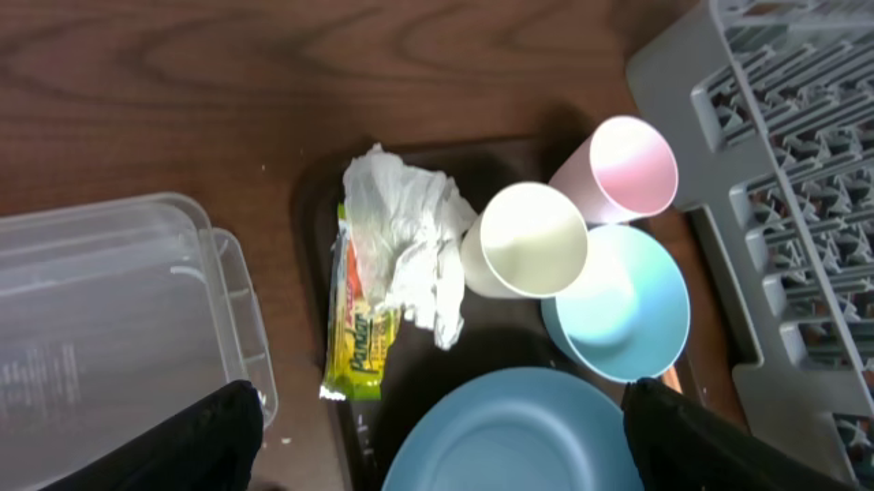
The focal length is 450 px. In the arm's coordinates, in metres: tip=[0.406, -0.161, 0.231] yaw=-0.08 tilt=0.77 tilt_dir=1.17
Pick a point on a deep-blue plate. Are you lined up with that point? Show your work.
Deep-blue plate: pixel (523, 431)
Spot straight below the gripper: (342, 378)
Offset right in the image ≈ 0.138 m
Offset up in the image ≈ -0.038 m
Image right, in the arm's axes = (cos(yaw), sin(yaw)) = (cos(-0.08), sin(-0.08)) = (0.997, -0.080)
Image up, in the arm's axes = (-sin(yaw), cos(yaw)) = (0.080, 0.997)
Move = offset right × image right + offset up × image up = 0.138 × (0.997, -0.080) + (-0.038) × (0.080, 0.997) = (0.135, -0.049) m
New position = tip + move = (0.406, -0.161) + (0.135, -0.049) = (0.541, -0.210) m
Length of the move = √(0.135² + (-0.049)²) = 0.144 m
Lined up (within 0.02 m)? 0.144 ≥ 0.02, so no
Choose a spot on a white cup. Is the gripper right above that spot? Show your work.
White cup: pixel (526, 240)
Spot straight below the gripper: (342, 378)
Offset right in the image ≈ 0.122 m
Offset up in the image ≈ 0.098 m
Image right, in the arm's axes = (cos(yaw), sin(yaw)) = (cos(-0.08), sin(-0.08)) = (0.997, -0.080)
Image up, in the arm's axes = (-sin(yaw), cos(yaw)) = (0.080, 0.997)
Move = offset right × image right + offset up × image up = 0.122 × (0.997, -0.080) + 0.098 × (0.080, 0.997) = (0.129, 0.088) m
New position = tip + move = (0.406, -0.161) + (0.129, 0.088) = (0.535, -0.073) m
Length of the move = √(0.129² + 0.088²) = 0.156 m
Lined up (within 0.02 m)? 0.156 ≥ 0.02, so no
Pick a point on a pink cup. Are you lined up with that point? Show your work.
Pink cup: pixel (617, 176)
Spot straight below the gripper: (342, 378)
Offset right in the image ≈ 0.206 m
Offset up in the image ≈ 0.160 m
Image right, in the arm's axes = (cos(yaw), sin(yaw)) = (cos(-0.08), sin(-0.08)) = (0.997, -0.080)
Image up, in the arm's axes = (-sin(yaw), cos(yaw)) = (0.080, 0.997)
Move = offset right × image right + offset up × image up = 0.206 × (0.997, -0.080) + 0.160 × (0.080, 0.997) = (0.218, 0.143) m
New position = tip + move = (0.406, -0.161) + (0.218, 0.143) = (0.624, -0.018) m
Length of the move = √(0.218² + 0.143²) = 0.261 m
Lined up (within 0.02 m)? 0.261 ≥ 0.02, so no
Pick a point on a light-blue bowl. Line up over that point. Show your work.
Light-blue bowl: pixel (617, 321)
Spot straight below the gripper: (342, 378)
Offset right in the image ≈ 0.227 m
Offset up in the image ≈ 0.047 m
Image right, in the arm's axes = (cos(yaw), sin(yaw)) = (cos(-0.08), sin(-0.08)) = (0.997, -0.080)
Image up, in the arm's axes = (-sin(yaw), cos(yaw)) = (0.080, 0.997)
Move = offset right × image right + offset up × image up = 0.227 × (0.997, -0.080) + 0.047 × (0.080, 0.997) = (0.230, 0.029) m
New position = tip + move = (0.406, -0.161) + (0.230, 0.029) = (0.636, -0.132) m
Length of the move = √(0.230² + 0.029²) = 0.232 m
Lined up to begin with (within 0.02 m)? 0.232 ≥ 0.02, so no
